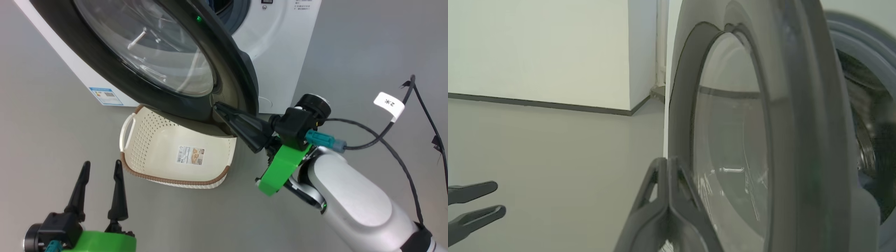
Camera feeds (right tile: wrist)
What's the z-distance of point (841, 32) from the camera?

0.274 m

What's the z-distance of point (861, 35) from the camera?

0.261 m

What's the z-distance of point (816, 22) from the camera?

0.111 m

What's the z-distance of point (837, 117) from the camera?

0.107 m

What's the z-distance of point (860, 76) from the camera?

0.276 m

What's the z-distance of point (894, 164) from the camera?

0.267 m

